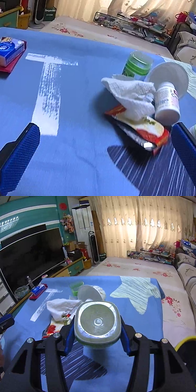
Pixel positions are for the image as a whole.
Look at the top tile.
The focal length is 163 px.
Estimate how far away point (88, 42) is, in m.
0.42
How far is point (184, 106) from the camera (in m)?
0.35
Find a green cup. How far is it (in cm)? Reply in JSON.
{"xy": [137, 63], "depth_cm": 31.7}
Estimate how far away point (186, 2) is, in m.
2.40
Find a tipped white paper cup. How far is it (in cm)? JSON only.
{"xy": [171, 76], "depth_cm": 31.4}
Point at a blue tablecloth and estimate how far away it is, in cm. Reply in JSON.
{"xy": [65, 171], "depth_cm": 17.1}
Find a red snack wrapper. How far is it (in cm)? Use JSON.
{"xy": [142, 131], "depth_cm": 22.3}
